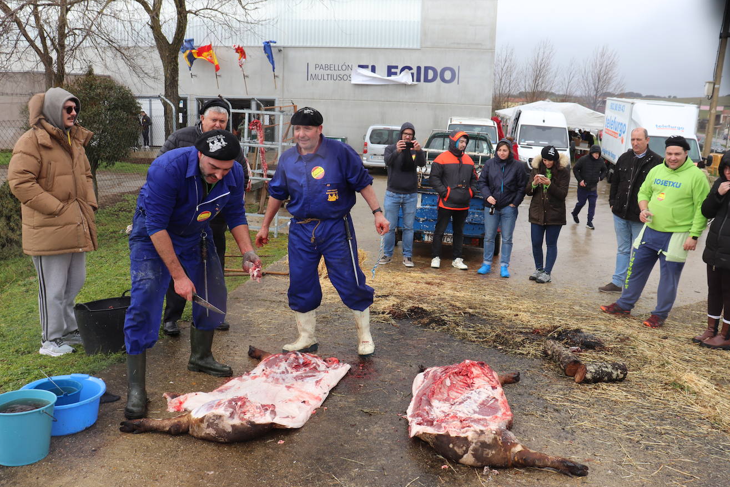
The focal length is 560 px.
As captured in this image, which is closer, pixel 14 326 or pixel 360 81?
pixel 14 326

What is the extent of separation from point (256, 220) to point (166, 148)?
5.02m

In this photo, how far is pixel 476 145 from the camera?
14.0 m

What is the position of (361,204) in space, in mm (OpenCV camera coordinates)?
(-103, -1054, 14893)

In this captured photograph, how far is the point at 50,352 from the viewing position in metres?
4.65

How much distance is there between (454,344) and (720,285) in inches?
108

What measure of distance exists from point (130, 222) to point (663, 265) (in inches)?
351

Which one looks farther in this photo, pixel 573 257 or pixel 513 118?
pixel 513 118

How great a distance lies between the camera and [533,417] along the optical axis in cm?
390

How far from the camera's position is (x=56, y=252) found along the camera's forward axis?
460 cm

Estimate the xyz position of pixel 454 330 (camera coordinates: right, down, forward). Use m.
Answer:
(0.91, 0.88, 5.63)

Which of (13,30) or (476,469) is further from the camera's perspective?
(13,30)

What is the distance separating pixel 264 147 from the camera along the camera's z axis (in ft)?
33.8

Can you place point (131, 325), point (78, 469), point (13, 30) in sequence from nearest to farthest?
point (78, 469) < point (131, 325) < point (13, 30)

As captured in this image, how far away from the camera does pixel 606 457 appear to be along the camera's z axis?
135 inches

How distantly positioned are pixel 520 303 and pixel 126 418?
458 cm

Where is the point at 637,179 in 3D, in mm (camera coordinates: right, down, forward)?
(3322, -785, 6799)

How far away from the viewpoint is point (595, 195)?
39.9ft

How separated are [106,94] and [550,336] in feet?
29.8

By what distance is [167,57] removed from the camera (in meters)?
12.8

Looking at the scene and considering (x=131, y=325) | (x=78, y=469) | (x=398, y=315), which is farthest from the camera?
(x=398, y=315)

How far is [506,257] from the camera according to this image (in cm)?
807

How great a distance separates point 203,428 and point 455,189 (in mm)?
5662
